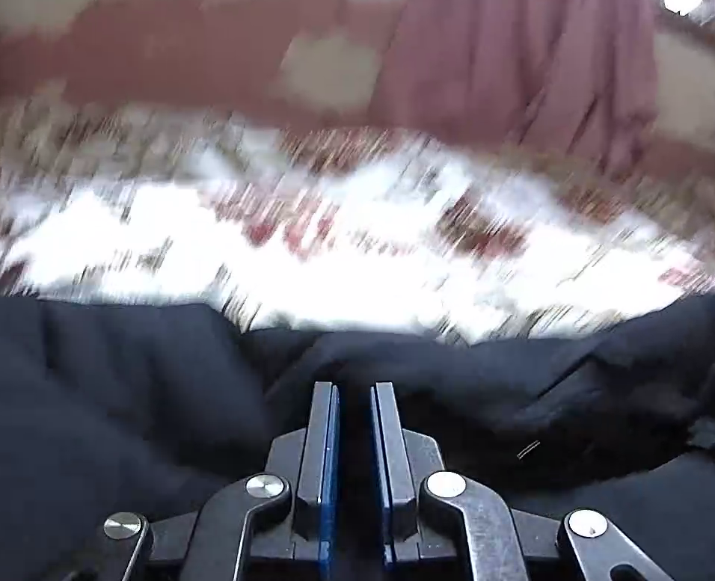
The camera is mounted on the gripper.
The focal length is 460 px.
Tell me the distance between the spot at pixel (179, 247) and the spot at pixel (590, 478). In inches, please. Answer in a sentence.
In the real scene, the spot at pixel (179, 247) and the spot at pixel (590, 478) are separated by 11.3 in, point to point.
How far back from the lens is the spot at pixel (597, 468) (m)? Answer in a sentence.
The range from the camera to the spot at pixel (597, 468) is 0.176 m.
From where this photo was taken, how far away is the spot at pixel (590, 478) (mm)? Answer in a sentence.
From the viewpoint of this photo, the spot at pixel (590, 478) is 172 mm away.
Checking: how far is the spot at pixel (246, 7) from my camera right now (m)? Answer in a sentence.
Seen from the camera, the spot at pixel (246, 7) lies at a depth of 0.861 m.
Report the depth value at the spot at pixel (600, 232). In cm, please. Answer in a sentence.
Relative to the camera, the spot at pixel (600, 232) sits at a depth of 62.6 cm.
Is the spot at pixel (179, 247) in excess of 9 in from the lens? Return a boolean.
true
